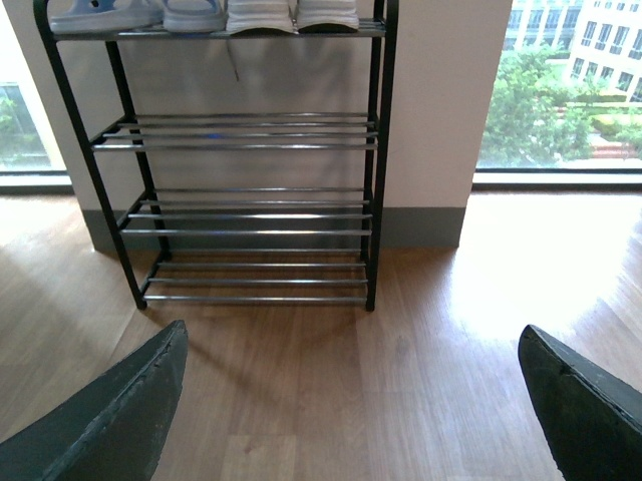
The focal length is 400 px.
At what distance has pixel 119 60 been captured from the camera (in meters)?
0.739

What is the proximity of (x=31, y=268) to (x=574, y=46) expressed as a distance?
1532 mm

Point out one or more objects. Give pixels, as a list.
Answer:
- grey sneakers [263,14]
- white wall [441,101]
- shoe rack [241,150]
- pale blue slides [135,13]

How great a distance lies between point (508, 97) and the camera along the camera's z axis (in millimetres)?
1150

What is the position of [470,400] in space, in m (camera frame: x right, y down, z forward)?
(0.247, 0.256, 0.656)

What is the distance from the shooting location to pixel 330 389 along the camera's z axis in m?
0.678

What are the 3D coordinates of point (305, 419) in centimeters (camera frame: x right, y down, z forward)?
(-2.5, 27.7, 63.2)

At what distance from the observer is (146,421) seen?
7.9 cm

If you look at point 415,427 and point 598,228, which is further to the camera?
point 598,228

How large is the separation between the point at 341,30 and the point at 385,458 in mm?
608

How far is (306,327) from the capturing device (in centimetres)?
80.1

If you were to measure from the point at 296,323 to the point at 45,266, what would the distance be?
0.651m

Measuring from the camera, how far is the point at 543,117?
118.3cm

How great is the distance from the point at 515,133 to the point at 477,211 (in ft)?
0.880

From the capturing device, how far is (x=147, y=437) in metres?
0.080

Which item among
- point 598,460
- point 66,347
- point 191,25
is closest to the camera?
point 598,460

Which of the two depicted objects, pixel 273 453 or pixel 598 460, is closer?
pixel 598 460

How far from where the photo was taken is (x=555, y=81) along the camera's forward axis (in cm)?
113.4
